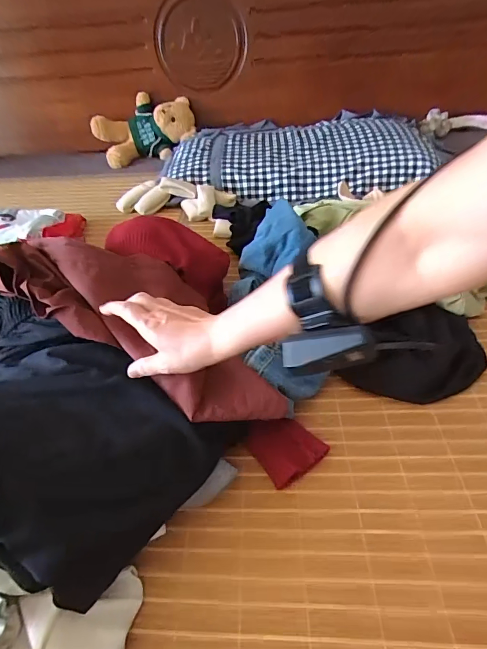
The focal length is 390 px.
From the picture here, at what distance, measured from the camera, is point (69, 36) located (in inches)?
34.75

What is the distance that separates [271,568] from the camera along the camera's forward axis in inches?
15.16

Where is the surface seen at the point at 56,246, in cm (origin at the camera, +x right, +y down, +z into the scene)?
(-24.9, -10.4, 52.3)

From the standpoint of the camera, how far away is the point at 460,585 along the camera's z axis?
0.363 metres

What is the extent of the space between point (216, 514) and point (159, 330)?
206mm

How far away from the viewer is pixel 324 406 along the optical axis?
1.722 ft

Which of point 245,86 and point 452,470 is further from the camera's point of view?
point 245,86

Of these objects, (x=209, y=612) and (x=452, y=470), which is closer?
(x=209, y=612)

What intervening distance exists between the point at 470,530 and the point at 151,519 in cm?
31.6

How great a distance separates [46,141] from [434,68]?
1121 millimetres

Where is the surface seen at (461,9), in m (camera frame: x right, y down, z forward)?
(0.502, -0.724, 0.910)

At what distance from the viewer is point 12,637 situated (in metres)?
0.326

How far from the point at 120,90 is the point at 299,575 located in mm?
1157

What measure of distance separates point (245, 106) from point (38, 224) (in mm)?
666

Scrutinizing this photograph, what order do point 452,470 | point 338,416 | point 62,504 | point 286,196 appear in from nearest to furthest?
point 62,504
point 452,470
point 338,416
point 286,196

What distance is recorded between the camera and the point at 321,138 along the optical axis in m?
0.962

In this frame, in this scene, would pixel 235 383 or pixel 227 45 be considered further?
pixel 227 45

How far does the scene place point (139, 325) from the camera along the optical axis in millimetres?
428

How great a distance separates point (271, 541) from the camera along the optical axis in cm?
40.3

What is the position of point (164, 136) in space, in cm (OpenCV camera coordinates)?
(-21.5, -51.1, 106.8)

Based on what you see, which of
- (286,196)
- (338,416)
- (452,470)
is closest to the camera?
(452,470)

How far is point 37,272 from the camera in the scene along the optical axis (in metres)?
0.516

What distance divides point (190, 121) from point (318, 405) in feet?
2.878
